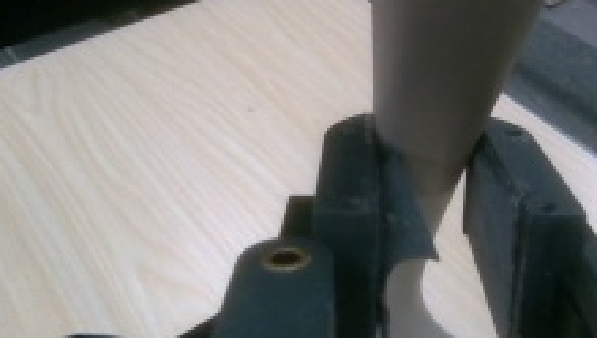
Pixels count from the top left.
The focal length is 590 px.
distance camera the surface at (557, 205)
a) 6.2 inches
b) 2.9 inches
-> b)
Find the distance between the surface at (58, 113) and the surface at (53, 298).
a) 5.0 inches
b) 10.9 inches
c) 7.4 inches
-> c)
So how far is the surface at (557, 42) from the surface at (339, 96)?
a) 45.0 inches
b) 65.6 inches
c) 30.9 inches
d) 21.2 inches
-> b)
